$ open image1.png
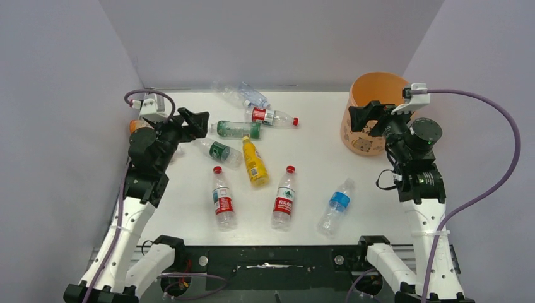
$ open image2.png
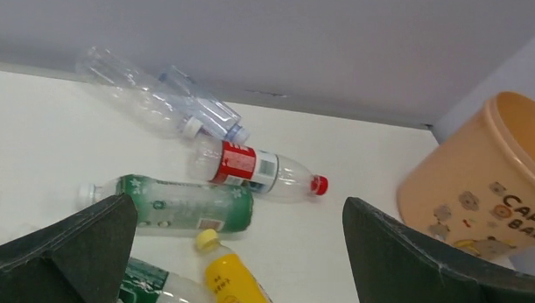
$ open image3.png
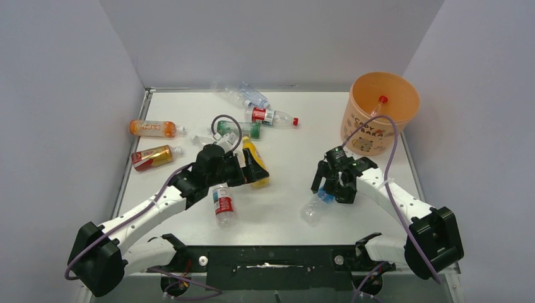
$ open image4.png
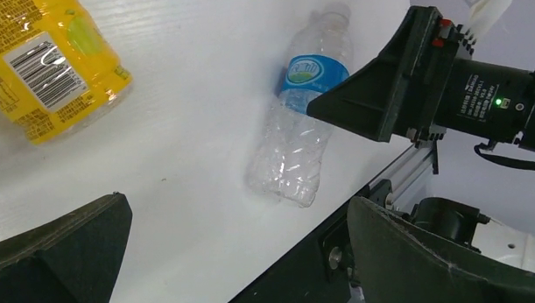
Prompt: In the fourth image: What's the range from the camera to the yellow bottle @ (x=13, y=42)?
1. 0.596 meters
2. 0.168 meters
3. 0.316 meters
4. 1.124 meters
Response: 2

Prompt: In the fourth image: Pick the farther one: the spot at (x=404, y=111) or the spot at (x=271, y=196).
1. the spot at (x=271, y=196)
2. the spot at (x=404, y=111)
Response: 1

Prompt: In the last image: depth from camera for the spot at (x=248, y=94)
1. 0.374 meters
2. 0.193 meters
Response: 1

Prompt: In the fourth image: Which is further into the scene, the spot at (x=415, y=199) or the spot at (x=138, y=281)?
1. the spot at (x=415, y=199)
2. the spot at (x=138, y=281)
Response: 1

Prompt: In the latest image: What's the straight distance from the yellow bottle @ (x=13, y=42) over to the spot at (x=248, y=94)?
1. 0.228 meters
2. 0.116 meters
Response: 1

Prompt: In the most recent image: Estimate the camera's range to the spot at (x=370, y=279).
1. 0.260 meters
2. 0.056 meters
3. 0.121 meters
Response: 3

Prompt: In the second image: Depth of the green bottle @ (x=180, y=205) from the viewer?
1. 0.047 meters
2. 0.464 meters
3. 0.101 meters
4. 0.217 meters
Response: 2

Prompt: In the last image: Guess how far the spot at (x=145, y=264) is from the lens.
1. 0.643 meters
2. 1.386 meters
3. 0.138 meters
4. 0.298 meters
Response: 4

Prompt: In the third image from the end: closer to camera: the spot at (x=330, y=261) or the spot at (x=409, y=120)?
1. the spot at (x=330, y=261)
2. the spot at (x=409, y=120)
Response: 1

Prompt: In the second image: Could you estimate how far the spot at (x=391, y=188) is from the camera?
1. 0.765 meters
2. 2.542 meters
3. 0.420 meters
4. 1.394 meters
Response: 1

